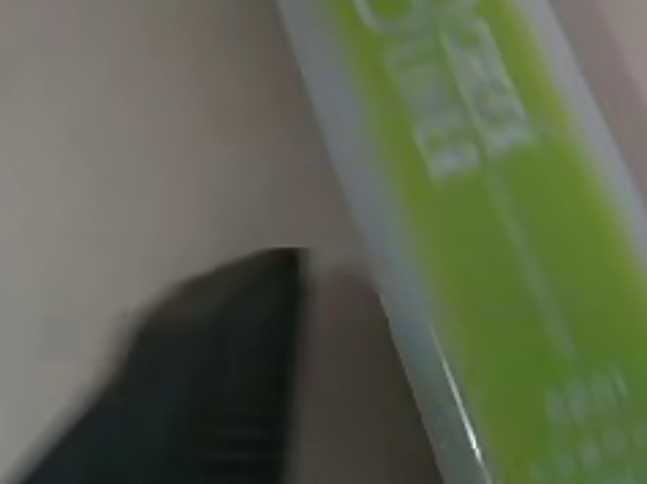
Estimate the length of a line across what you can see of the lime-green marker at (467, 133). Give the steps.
True span ≈ 2.4 cm
Opposite edges: (339, 184), (588, 87)
Apparent span = √((588 − 339)² + (184 − 87)²) = 267 px
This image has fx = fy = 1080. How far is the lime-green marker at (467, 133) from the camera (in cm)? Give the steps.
Depth = focal length × true span / apparent span = 1080 × 2.4 / 267 = 9.7 cm
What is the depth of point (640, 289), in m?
0.090
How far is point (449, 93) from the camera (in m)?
0.096
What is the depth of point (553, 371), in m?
0.088
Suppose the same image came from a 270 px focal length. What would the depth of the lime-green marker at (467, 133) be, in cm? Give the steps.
Depth = focal length × true span / apparent span = 270 × 2.4 / 267 = 2.4 cm
